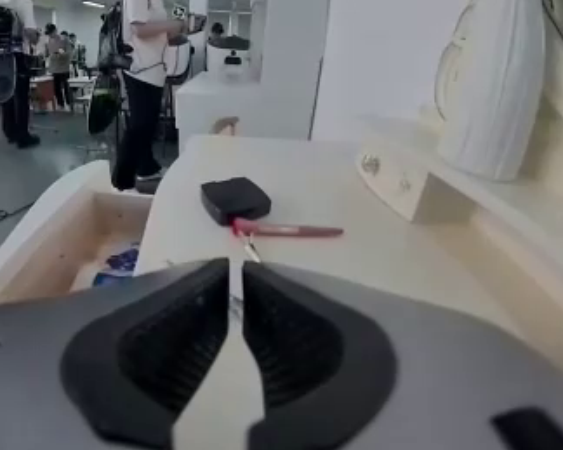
Q: Please verify whether the lens is less than 0.26 m from the point at (450, 211). Reply YES or NO.
A: NO
Q: What's nearer the camera in this picture, the point at (72, 25) or the point at (306, 247)?
A: The point at (306, 247)
Q: For this image, determine the depth of the point at (266, 39). Report lengths in meters.
A: 0.836 m
Q: distance from camera to the point at (390, 129)? Report lengths in meters.
A: 0.371 m
Q: Is distance camera to the point at (240, 211) smaller than 0.5 m? Reply YES or NO.
A: YES
Q: distance from camera to the point at (268, 40)? Report lengths in meters.
A: 0.841 m
Q: how far away is the point at (72, 25) from the point at (306, 247)
Report lengths in meters.
A: 5.112 m
